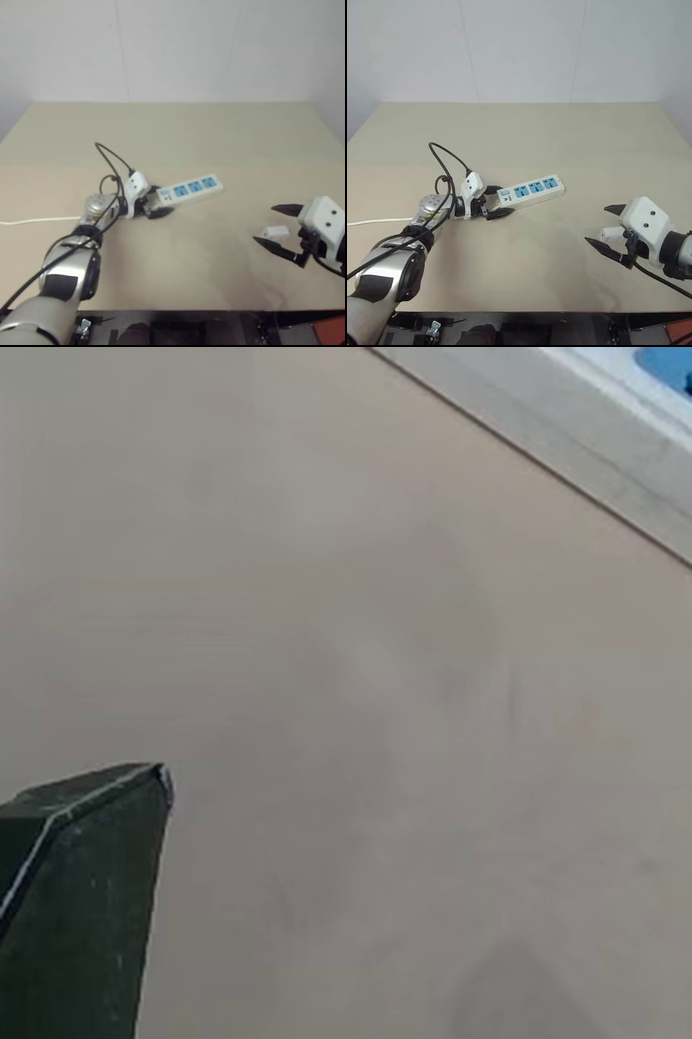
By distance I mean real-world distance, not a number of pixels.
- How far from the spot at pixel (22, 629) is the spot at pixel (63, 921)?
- 147 mm
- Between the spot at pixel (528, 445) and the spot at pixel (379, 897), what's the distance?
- 127 mm
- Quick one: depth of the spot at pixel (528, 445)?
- 270 mm
